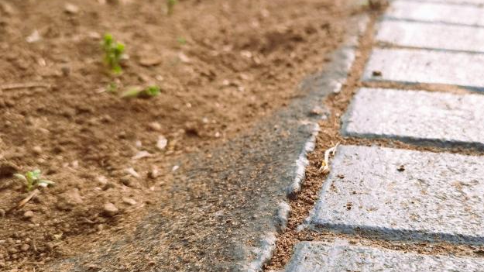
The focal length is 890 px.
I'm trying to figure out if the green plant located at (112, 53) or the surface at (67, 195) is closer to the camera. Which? The surface at (67, 195).
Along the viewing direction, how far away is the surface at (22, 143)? 606 millimetres.
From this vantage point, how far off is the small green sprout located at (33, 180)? 572 millimetres.
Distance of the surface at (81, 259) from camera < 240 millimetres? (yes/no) No.
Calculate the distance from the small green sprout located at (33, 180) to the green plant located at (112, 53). 162 millimetres.
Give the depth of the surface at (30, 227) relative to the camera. 551 millimetres.
